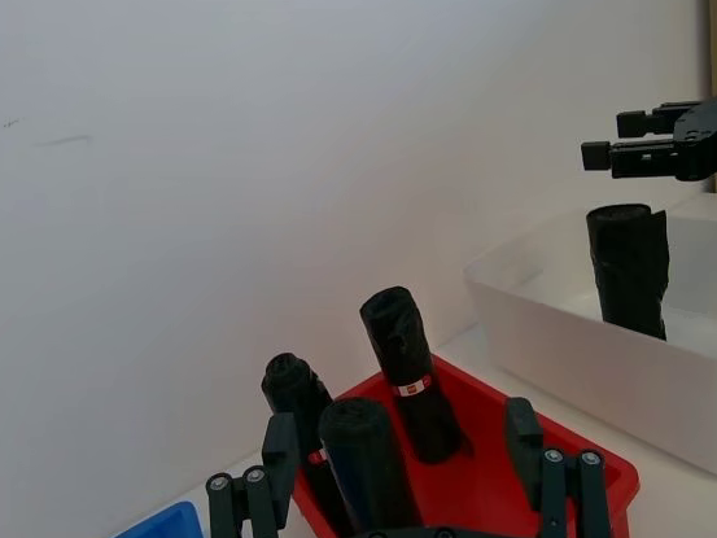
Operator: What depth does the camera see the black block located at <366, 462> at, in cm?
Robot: It's about 27.6 cm away.
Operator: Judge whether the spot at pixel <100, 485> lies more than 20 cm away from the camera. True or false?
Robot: True.
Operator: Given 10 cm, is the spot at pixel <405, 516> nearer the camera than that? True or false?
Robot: False.
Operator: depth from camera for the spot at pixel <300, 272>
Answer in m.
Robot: 0.530 m, roughly.
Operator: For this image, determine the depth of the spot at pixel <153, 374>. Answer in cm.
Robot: Approximately 48.4 cm.
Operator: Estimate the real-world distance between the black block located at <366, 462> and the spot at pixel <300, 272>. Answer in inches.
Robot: It's about 11.0 in.
